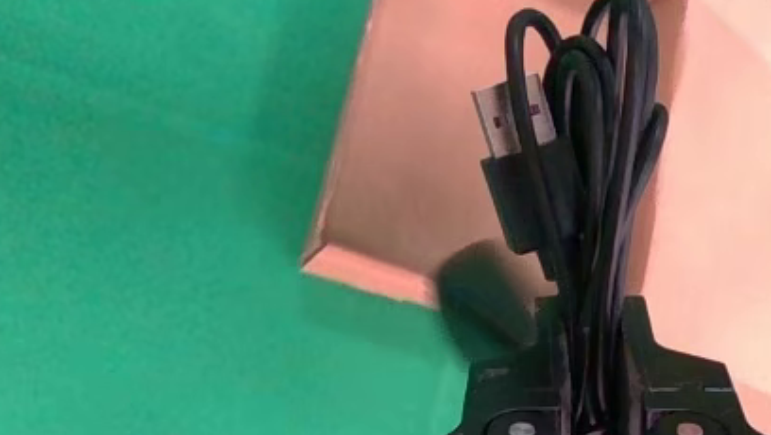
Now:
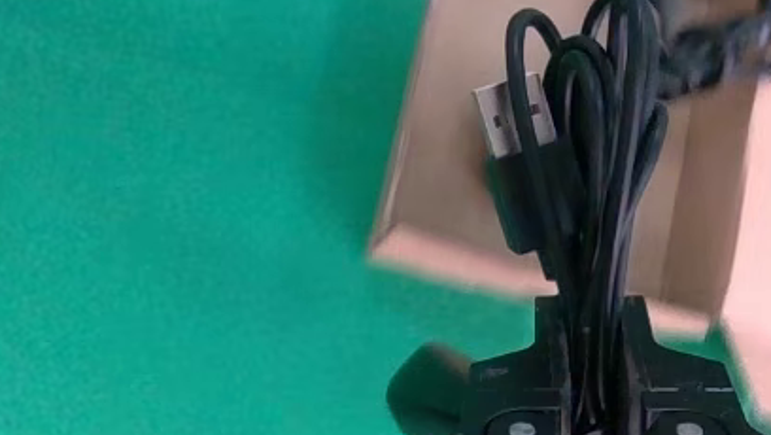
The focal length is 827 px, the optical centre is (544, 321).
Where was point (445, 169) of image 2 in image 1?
[376, 191]
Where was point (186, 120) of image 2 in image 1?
[127, 139]
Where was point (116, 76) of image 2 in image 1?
[60, 97]
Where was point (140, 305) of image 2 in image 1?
[78, 314]
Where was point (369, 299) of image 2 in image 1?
[301, 312]
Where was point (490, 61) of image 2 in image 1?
[424, 89]
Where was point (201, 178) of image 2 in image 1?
[140, 195]
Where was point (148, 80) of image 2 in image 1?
[91, 101]
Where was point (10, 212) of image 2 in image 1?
out of view
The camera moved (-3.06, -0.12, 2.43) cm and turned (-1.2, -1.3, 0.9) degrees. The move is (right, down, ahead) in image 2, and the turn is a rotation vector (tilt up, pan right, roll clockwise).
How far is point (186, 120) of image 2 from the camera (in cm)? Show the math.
Same point in image 1: (127, 139)
Lens distortion: small
With the camera's turn undone = (127, 139) rotated by (1.2, 1.3, -0.9) degrees = (145, 129)
Disparity in x = 145 − 186 = -41 px
Pixels from centre = 145 − 544 = -399 px
Depth = (focal length × move right − pixels from centre × move ahead) ÷ disparity = (827 × (-3.06) − (-399) × 2.43) ÷ (-41) = (-2530.62 − (-969.57)) ÷ (-41) = -1561.05 ÷ (-41) = 38.1 cm
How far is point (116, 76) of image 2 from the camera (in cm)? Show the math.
Same point in image 1: (60, 97)
Lens distortion: small
With the camera's turn undone = (60, 97) rotated by (1.2, 1.3, -0.9) degrees = (79, 89)
Disparity in x = 79 − 116 = -37 px
Pixels from centre = 79 − 544 = -465 px
Depth = (focal length × move right − pixels from centre × move ahead) ÷ disparity = (827 × (-3.06) − (-465) × 2.43) ÷ (-37) = (-2530.62 − (-1129.95)) ÷ (-37) = -1400.67 ÷ (-37) = 37.9 cm
